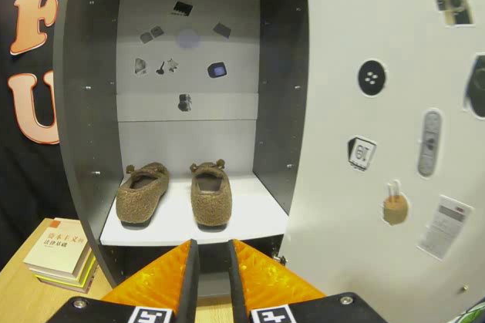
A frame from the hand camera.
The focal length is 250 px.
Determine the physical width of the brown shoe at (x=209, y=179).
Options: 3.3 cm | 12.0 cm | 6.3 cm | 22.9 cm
6.3 cm
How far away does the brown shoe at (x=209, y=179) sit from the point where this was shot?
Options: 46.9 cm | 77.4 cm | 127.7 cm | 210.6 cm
46.9 cm
